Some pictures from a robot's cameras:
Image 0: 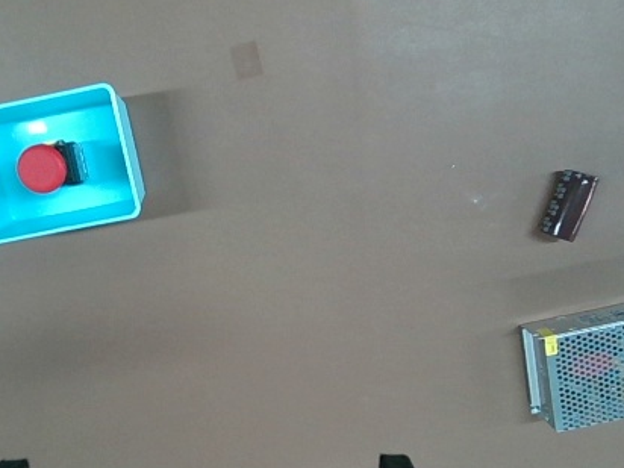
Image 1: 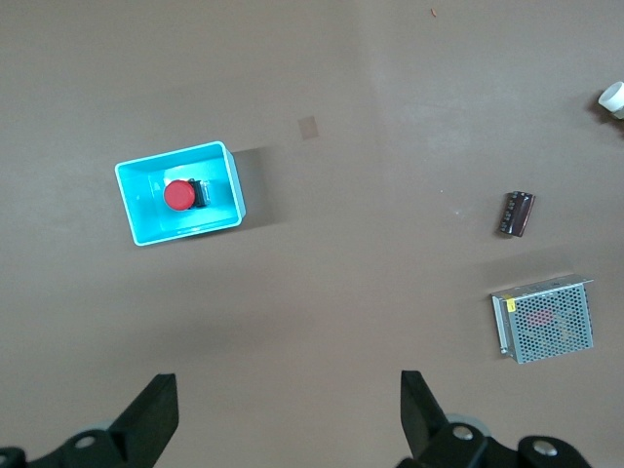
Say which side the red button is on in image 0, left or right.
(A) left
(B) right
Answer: (A)
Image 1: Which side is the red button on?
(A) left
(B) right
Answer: (A)
